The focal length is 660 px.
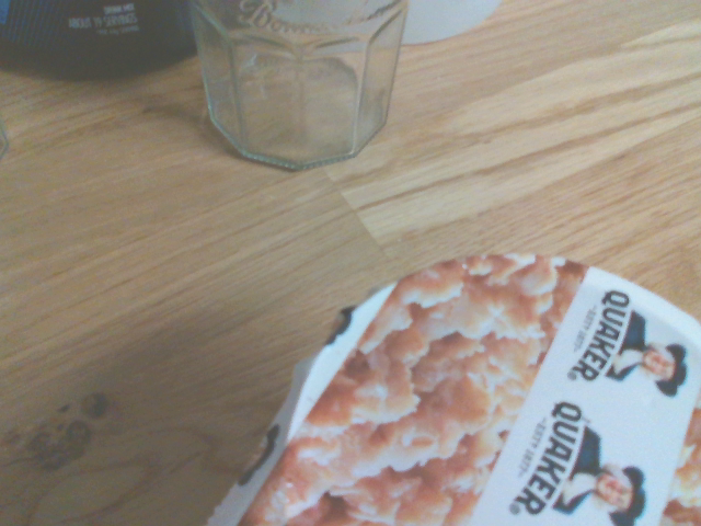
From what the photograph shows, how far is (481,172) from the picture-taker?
0.280 m

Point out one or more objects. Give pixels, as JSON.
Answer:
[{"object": "foil lid", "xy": [471, 407]}]

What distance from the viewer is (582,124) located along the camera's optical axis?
11.92 inches

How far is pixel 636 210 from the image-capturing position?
27.6cm

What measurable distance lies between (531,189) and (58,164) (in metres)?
0.190

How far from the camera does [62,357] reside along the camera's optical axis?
0.706ft

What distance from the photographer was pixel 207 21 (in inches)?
8.56

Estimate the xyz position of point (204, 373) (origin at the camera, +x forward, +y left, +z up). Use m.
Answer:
(0.217, 0.047, -0.035)

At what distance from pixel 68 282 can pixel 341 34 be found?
125 millimetres

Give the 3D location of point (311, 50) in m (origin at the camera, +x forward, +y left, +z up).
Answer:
(0.220, 0.013, 0.071)

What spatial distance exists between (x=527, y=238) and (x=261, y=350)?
11.4 centimetres

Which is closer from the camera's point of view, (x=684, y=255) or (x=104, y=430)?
(x=104, y=430)

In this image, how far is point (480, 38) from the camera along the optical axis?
1.090ft

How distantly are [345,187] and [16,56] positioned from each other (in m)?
0.143

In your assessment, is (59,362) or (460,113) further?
(460,113)

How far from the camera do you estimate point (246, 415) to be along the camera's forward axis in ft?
0.692

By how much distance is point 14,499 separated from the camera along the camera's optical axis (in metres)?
0.190
